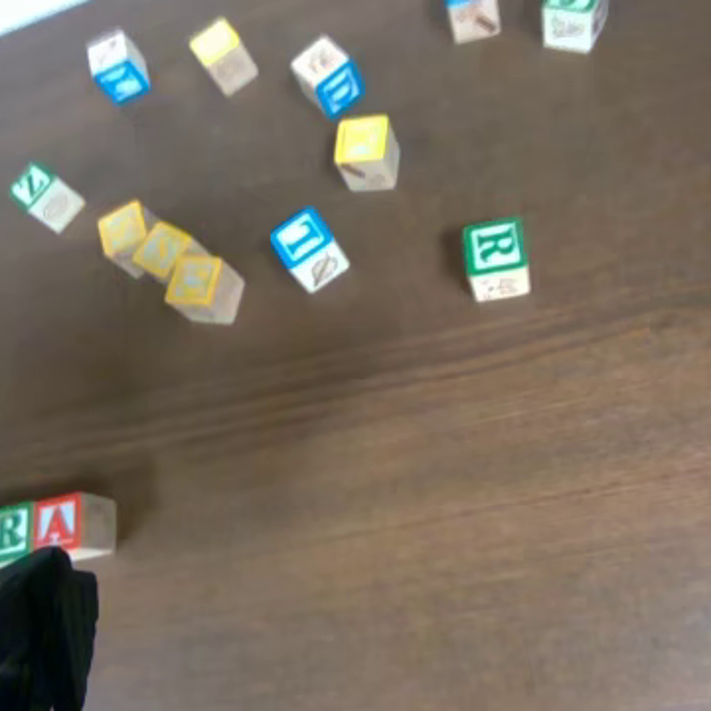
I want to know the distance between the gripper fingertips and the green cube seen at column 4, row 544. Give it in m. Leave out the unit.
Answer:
0.335
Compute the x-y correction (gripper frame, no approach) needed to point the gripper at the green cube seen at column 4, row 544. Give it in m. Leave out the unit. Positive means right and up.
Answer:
(-0.212, -0.167)
